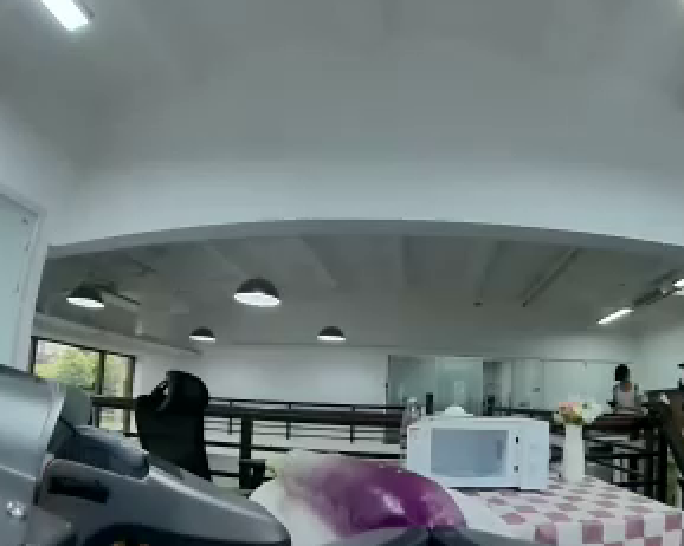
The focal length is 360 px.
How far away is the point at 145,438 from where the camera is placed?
48.96 inches

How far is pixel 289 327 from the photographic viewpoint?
5.646m

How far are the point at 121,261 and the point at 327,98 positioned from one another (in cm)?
466.1

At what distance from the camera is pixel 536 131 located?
2.279m

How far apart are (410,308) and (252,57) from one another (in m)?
3.718

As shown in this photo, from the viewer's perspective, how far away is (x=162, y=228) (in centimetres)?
266.7

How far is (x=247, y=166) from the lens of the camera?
8.785ft

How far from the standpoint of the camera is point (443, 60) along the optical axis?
8.415 feet

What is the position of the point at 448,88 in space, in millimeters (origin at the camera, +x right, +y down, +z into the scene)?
(710, -1383, 2514)

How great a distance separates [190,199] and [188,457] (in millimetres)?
1847

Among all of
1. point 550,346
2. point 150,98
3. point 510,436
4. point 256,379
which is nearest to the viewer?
point 510,436

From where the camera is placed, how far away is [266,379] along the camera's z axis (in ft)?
17.905

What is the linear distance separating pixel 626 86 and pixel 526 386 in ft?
13.141

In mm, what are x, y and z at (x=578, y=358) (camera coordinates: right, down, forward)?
(3503, 1164, 4449)

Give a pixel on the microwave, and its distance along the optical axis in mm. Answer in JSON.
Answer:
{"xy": [484, 452], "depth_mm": 1075}

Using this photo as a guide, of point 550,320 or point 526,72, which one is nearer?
point 526,72

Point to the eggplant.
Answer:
(365, 497)

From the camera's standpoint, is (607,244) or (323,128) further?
(323,128)

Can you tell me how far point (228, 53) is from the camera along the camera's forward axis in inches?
115.83
